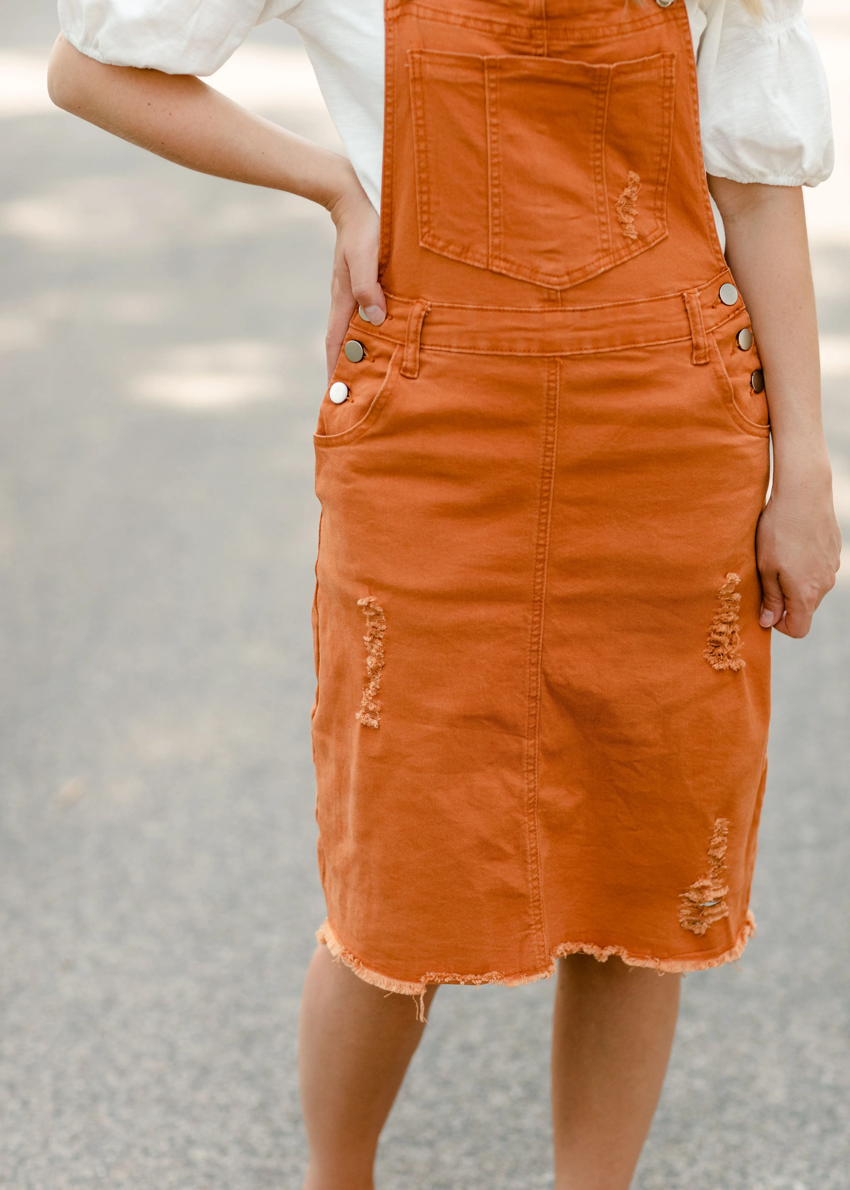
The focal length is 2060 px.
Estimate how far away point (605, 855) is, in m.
1.827
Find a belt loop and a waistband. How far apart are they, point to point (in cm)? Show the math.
Belt loop: at (413, 338), depth ≈ 165.7 cm
Waistband: at (560, 324), depth ≈ 164.1 cm
Gap across the image ≈ 11.7 cm
Depth gap = 165.7 − 164.1 = 1.6 cm
Straight-line distance = √(gap across the image² + depth gap²) = √(11.7² + 1.6²) = 11.8 cm
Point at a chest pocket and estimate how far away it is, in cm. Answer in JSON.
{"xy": [542, 162], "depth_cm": 163.7}
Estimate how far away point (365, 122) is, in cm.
168.1
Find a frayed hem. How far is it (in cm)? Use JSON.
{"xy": [537, 975], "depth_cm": 179.7}
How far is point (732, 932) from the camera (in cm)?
186.9
